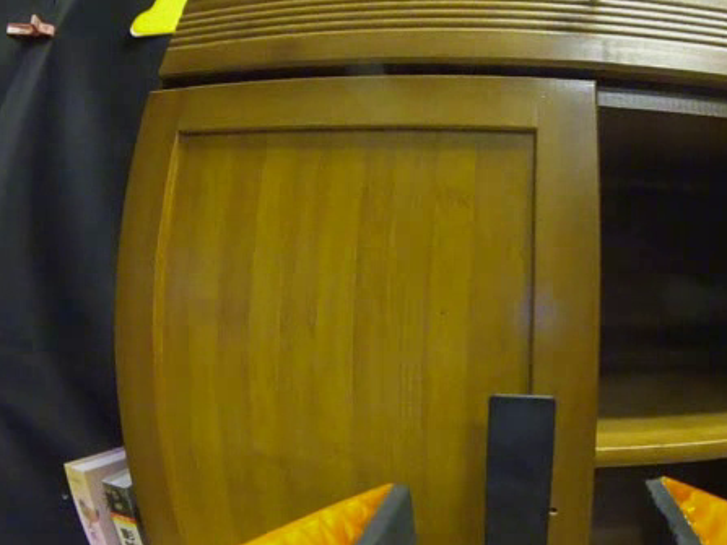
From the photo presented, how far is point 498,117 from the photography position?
251 millimetres

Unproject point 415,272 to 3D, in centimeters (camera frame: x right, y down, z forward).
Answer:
(2.6, 0.0, 26.1)

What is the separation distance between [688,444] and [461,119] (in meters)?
0.25

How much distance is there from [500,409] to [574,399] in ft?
0.17

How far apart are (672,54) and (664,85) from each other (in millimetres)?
22

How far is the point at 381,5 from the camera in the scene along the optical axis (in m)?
0.28

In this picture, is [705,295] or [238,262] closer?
[238,262]

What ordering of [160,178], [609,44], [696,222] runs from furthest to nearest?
[696,222] → [160,178] → [609,44]

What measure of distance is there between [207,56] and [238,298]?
174 mm

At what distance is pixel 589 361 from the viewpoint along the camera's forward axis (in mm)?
235

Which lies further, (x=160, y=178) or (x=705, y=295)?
(x=705, y=295)

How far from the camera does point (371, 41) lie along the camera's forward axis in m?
0.28

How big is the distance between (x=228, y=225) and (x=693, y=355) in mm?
556

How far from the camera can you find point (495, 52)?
0.840 ft

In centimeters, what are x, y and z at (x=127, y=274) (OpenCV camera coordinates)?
(-14.8, 0.3, 30.0)

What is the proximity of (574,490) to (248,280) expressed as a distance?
8.45 inches

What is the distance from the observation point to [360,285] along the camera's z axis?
10.57 inches

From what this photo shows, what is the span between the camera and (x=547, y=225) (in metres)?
0.24

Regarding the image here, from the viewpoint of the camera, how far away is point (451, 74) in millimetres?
271

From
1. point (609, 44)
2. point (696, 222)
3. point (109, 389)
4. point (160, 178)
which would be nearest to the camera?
point (609, 44)

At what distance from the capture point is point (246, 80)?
304mm

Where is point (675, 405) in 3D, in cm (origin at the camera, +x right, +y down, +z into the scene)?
(23.6, 12.5, 34.1)

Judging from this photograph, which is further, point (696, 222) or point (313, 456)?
point (696, 222)
